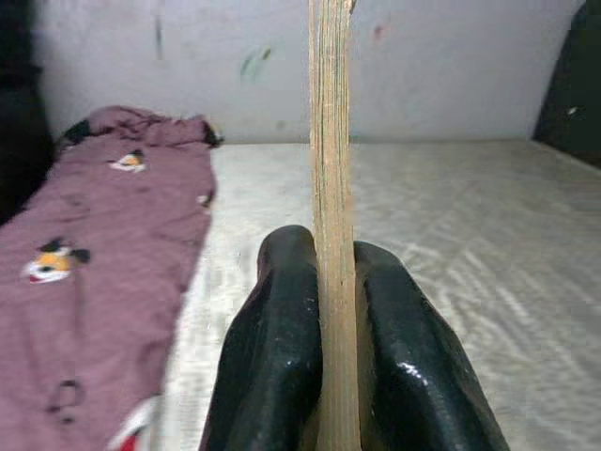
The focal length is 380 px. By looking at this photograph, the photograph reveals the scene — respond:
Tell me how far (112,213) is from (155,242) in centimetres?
18.1

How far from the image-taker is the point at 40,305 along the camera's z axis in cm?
61.7

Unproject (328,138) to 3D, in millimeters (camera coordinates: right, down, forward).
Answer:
(6, -19, 86)

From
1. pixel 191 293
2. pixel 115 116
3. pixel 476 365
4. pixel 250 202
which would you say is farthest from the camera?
pixel 115 116

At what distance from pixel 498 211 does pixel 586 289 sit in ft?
1.03

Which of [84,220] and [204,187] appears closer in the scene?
[84,220]

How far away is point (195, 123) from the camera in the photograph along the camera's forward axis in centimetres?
126.3

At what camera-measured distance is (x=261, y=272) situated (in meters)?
0.08

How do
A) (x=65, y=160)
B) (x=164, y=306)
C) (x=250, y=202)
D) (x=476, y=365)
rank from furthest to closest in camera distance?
1. (x=65, y=160)
2. (x=250, y=202)
3. (x=164, y=306)
4. (x=476, y=365)

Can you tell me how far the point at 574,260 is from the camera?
800 millimetres

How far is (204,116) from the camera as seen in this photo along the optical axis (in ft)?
4.47

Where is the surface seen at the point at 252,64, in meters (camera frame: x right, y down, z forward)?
(-0.170, -0.548, 1.305)

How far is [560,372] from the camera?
0.55 metres

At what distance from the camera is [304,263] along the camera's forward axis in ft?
0.25

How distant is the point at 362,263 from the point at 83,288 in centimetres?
69.3

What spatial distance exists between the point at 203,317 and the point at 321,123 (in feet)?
1.94

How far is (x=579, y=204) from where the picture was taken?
104.7 centimetres

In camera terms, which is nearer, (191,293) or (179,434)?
(179,434)

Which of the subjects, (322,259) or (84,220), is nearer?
(322,259)

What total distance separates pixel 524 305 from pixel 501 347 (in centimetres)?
12.7

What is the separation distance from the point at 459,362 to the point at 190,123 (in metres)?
1.32

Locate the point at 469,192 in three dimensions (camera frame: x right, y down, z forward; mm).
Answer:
(481, -91, 1091)

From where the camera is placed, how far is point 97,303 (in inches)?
24.14
